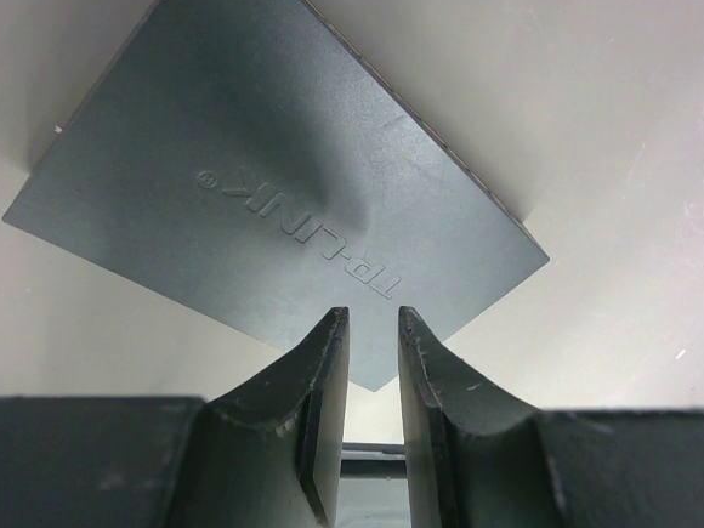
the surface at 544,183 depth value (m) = 0.194
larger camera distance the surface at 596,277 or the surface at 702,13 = surface at 596,277
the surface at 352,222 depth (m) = 0.158
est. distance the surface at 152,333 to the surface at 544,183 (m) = 0.177
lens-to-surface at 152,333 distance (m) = 0.205
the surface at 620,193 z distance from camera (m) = 0.206
